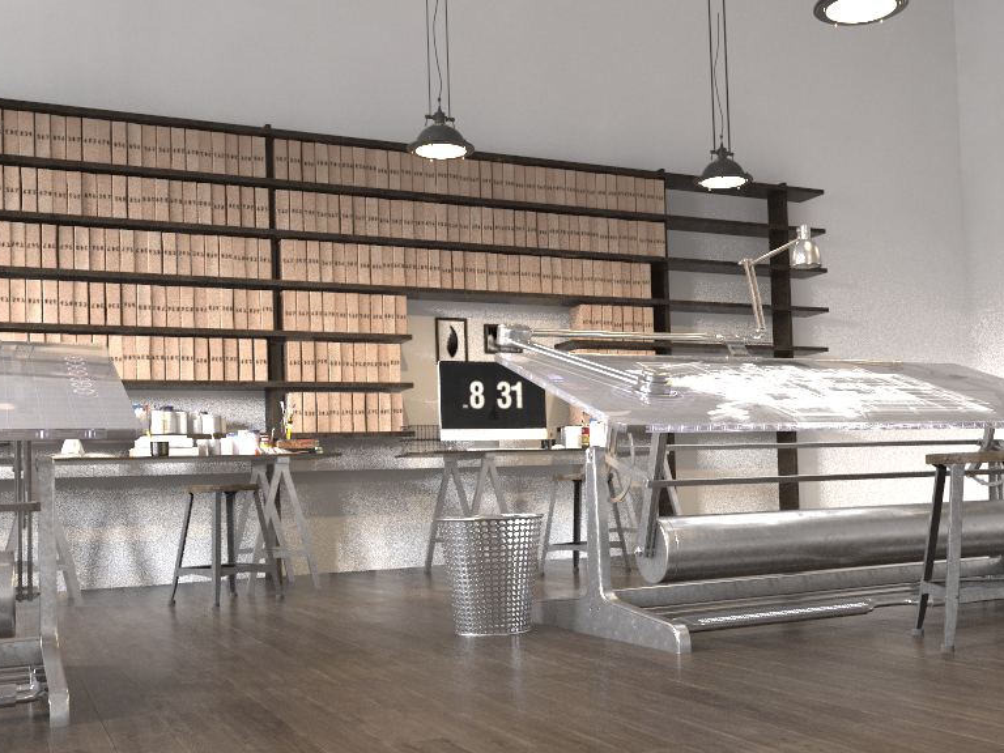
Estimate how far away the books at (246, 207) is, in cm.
625.1
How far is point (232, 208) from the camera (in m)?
6.178
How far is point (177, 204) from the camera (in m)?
6.045
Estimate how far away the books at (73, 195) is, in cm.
584.8
